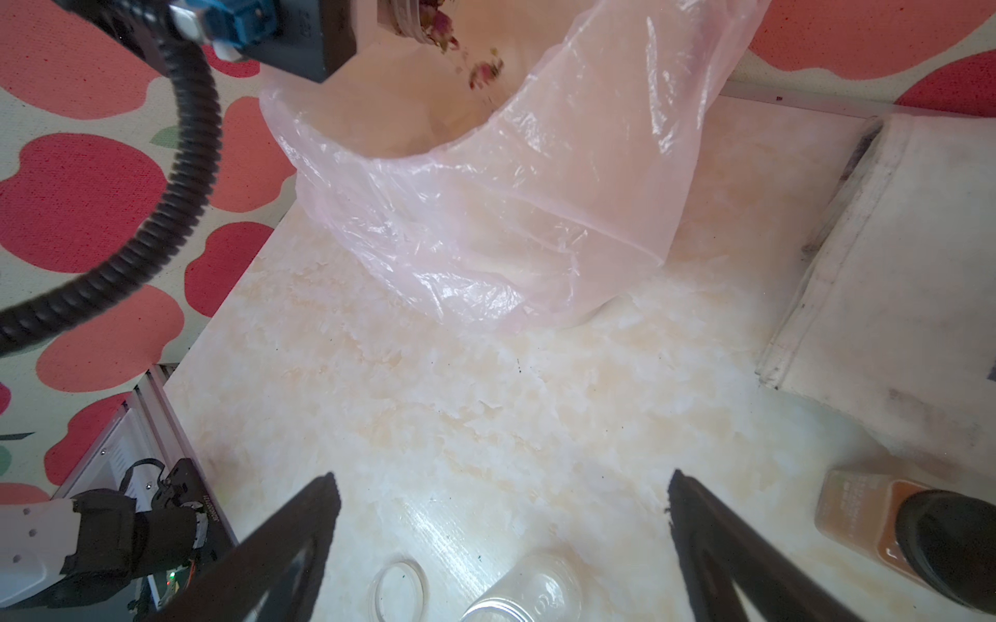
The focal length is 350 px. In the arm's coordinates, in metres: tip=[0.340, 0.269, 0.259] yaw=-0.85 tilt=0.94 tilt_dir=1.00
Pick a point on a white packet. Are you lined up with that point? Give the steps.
White packet: pixel (888, 270)
Where the gripper would land if it went straight down: (600, 478)
Gap right in the image ≈ 0.205 m
Gap up in the image ≈ 0.120 m
Image right, in the arm's axes = (cos(yaw), sin(yaw)) = (cos(-0.85), sin(-0.85)) = (0.660, -0.751)
Image up, in the arm's axes = (-sin(yaw), cos(yaw)) = (0.751, 0.660)
Move = gap right × image right + gap up × image up = 0.205 × (0.660, -0.751) + 0.120 × (0.751, 0.660) = (0.225, -0.075) m
New position = tip + move = (0.340, 0.269) + (0.225, -0.075) = (0.565, 0.194) m
Length of the move = √(0.225² + (-0.075)²) = 0.237 m
Lined up (within 0.02 m)? 0.237 ≥ 0.02, so no
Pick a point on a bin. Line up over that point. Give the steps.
Bin: pixel (486, 68)
Where the gripper would land if it went straight down: (600, 478)
Gap right in the image ≈ -0.048 m
Gap up in the image ≈ 0.311 m
Image right, in the arm's axes = (cos(yaw), sin(yaw)) = (cos(-0.85), sin(-0.85)) = (0.660, -0.751)
Image up, in the arm's axes = (-sin(yaw), cos(yaw)) = (0.751, 0.660)
Move = gap right × image right + gap up × image up = -0.048 × (0.660, -0.751) + 0.311 × (0.751, 0.660) = (0.202, 0.241) m
New position = tip + move = (0.340, 0.269) + (0.202, 0.241) = (0.542, 0.510) m
Length of the move = √(0.202² + 0.241²) = 0.314 m
Lined up already (within 0.02 m)? 0.314 ≥ 0.02, so no
